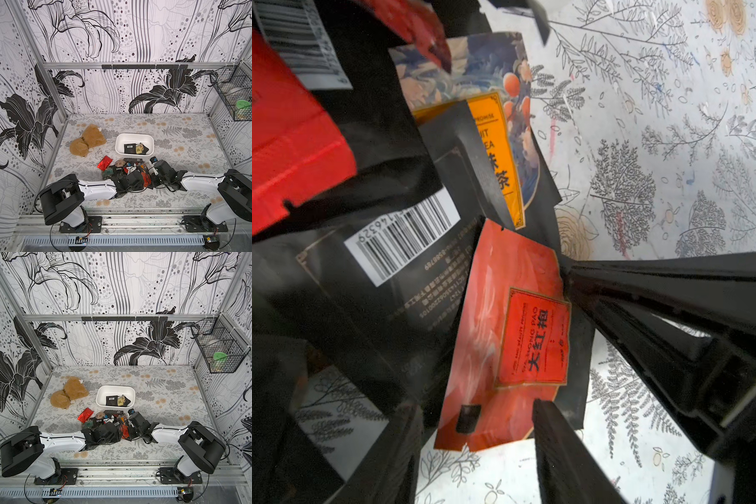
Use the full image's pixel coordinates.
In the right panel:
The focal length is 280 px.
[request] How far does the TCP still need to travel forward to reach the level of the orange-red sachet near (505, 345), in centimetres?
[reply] 2.3 cm along the approach axis.
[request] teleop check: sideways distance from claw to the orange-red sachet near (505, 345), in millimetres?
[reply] 13 mm right or so.
